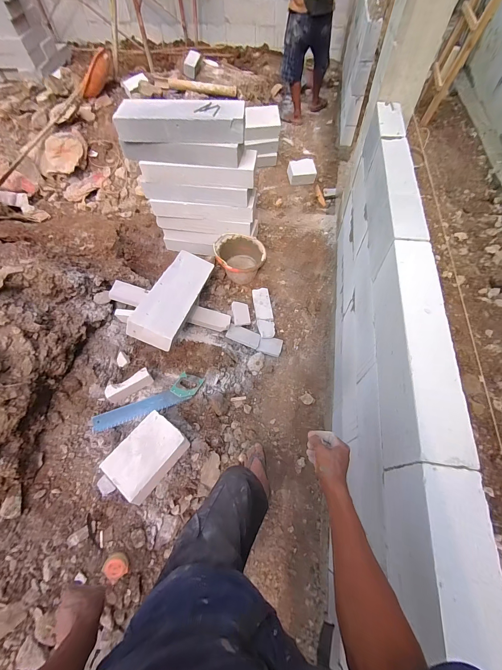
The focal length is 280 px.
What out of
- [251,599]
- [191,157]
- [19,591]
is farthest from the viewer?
[191,157]

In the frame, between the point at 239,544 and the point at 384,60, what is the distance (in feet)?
5.81

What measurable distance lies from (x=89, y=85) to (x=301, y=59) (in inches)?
62.29

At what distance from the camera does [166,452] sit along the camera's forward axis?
1.06 m

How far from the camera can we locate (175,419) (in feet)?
4.00

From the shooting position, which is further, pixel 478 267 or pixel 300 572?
pixel 478 267

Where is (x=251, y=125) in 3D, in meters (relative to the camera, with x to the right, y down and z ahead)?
(0.004, -1.368, 1.802)

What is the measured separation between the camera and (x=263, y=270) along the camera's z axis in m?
1.72

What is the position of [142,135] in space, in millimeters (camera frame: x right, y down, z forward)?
(-483, -886, 1229)

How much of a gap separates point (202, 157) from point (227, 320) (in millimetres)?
783

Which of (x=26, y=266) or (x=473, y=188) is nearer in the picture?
(x=26, y=266)

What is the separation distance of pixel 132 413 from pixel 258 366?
24.40 inches

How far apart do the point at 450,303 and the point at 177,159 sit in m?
1.60

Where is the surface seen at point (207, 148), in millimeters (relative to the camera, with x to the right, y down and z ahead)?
(-202, -868, 1285)

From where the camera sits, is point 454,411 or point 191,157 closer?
point 454,411

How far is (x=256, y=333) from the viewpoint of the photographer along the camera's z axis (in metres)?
1.47

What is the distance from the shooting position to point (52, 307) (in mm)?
1144

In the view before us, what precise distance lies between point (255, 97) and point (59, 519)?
296.6 centimetres

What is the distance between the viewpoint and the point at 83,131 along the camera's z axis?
1.99 meters

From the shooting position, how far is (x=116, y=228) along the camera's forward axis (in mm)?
1701

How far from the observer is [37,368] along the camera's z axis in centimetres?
104.7

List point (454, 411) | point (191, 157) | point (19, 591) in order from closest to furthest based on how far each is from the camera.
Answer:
point (454, 411) → point (19, 591) → point (191, 157)

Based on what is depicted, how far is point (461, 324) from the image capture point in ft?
4.76
